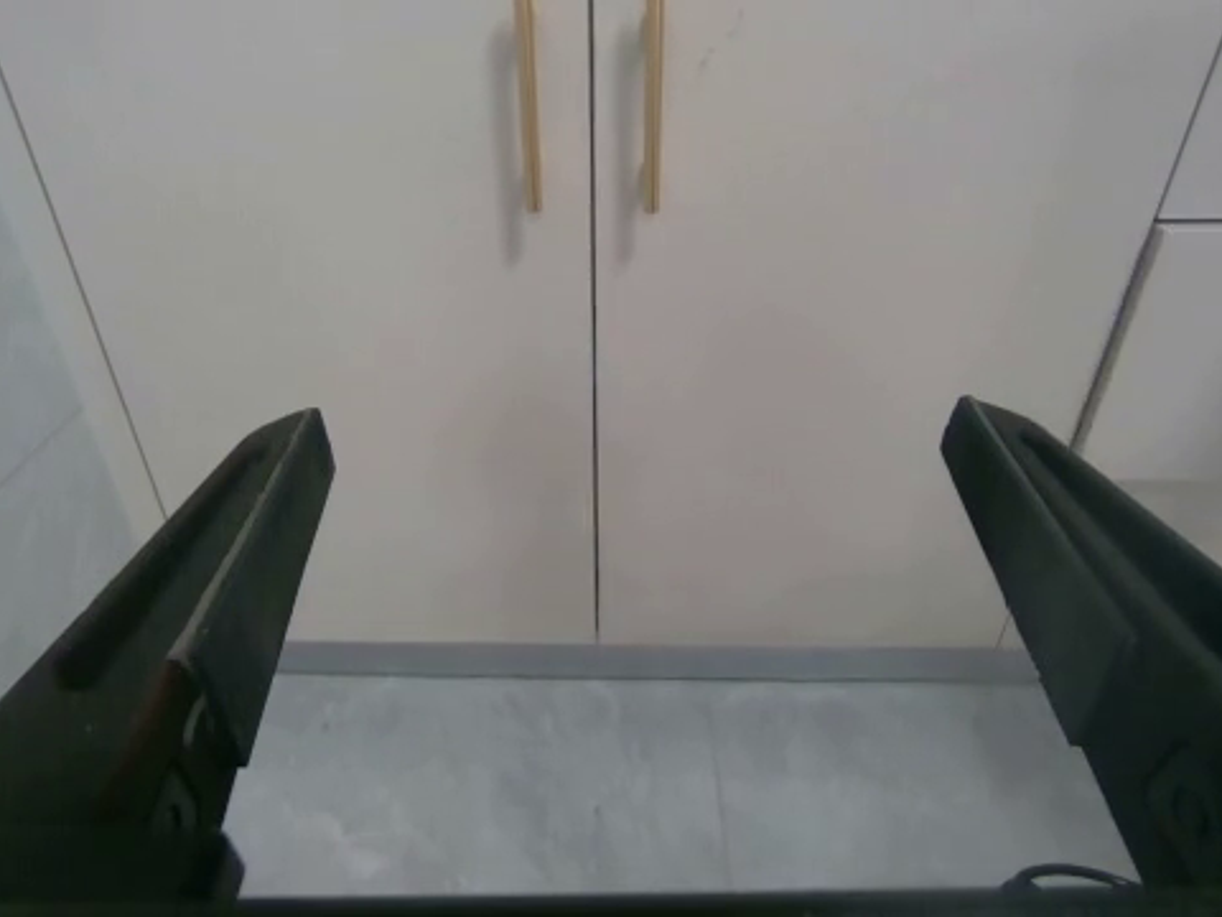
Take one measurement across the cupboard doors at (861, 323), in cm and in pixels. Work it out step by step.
True span ≈ 39.9 cm
Endpoints: (599, 323), (1106, 323)
Apparent span = 1106 − 599 = 507 px
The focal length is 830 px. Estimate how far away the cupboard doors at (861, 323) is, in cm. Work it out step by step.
Distance from the camera = focal length × true span ÷ apparent span = 830 × 39.9 ÷ 507 = 65.3 cm
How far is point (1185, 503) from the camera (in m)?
0.755
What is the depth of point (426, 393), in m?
0.707
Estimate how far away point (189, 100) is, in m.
0.571
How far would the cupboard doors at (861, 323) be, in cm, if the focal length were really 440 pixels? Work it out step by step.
Distance from the camera = focal length × true span ÷ apparent span = 440 × 39.9 ÷ 507 = 34.6 cm
